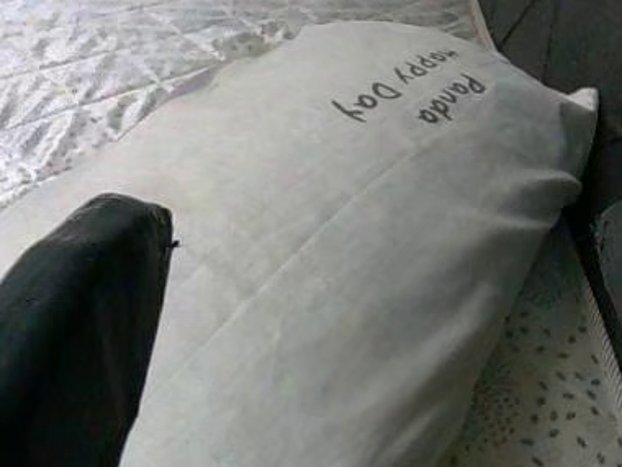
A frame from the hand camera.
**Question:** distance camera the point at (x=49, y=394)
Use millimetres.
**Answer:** Maybe 66 mm.

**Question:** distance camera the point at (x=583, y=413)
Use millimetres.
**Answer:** Maybe 478 mm.

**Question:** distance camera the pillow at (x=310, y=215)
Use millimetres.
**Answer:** Maybe 379 mm.

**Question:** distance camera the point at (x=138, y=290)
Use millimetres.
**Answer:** Maybe 87 mm.

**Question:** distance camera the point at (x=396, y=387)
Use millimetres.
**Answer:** Maybe 337 mm.

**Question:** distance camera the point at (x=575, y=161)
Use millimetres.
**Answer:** Maybe 549 mm.

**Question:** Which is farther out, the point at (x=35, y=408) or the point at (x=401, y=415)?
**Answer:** Probably the point at (x=401, y=415).

